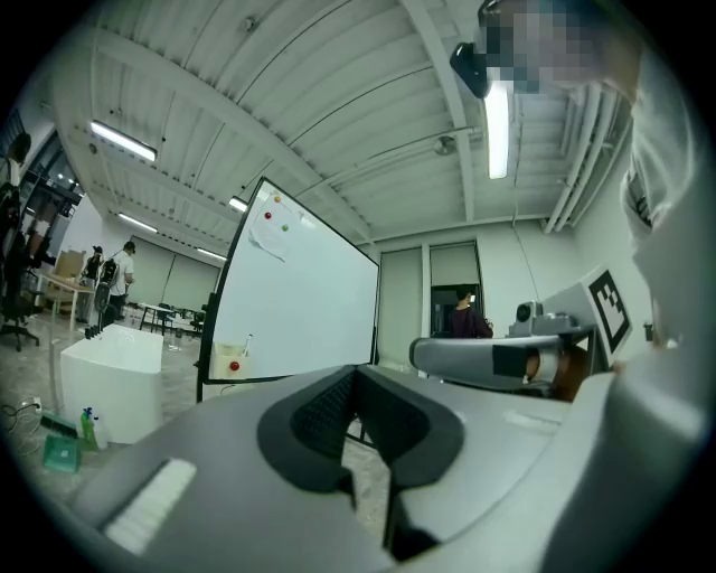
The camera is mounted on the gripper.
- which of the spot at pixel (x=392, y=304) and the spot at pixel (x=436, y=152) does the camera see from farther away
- That's the spot at pixel (x=392, y=304).
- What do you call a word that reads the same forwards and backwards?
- A palindrome
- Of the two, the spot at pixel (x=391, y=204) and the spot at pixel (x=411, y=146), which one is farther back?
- That would be the spot at pixel (x=391, y=204).
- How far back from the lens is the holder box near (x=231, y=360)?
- 40.7 cm.
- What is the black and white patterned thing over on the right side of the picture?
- It's a square marker with a blocky black and white pattern, like a printed tag used for tracking.
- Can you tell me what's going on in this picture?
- It's a wide fisheye view past the dark jaws of a gripper into a large workspace with a whiteboard, a white bin, some tables and several people, one of them close to the camera with a blurred-out face.
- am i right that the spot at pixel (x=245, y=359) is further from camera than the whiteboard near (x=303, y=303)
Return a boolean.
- false
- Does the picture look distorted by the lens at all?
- Yes, it has a strong fisheye look, with curved lines and dark rounded corners.
